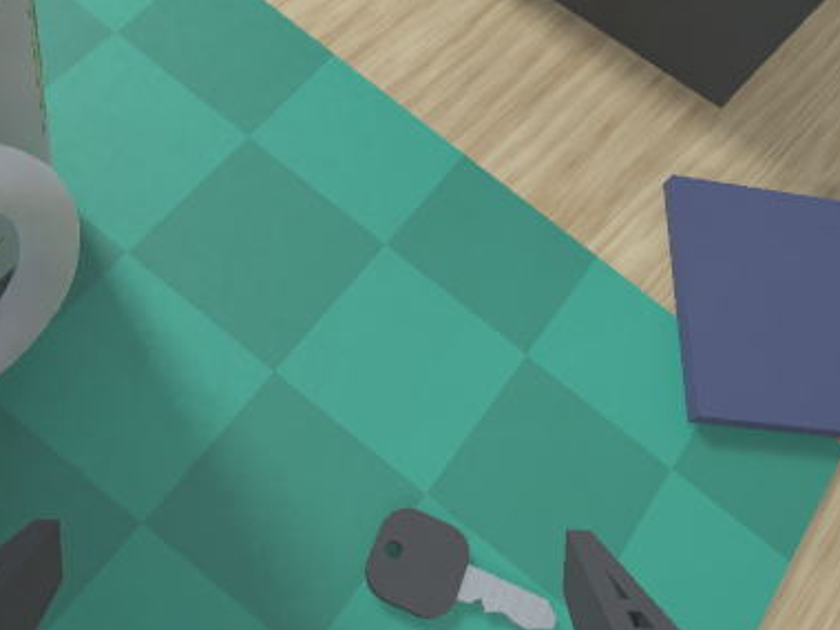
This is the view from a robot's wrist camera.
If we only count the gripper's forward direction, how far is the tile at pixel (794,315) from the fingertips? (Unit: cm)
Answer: 10.8
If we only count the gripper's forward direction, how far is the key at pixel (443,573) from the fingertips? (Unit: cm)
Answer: 5.0
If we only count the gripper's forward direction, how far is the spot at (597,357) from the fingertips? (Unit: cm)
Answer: 9.4
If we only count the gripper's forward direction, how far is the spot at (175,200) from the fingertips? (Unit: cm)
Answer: 9.3
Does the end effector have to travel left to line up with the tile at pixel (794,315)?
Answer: No
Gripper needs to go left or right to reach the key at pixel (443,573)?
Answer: right
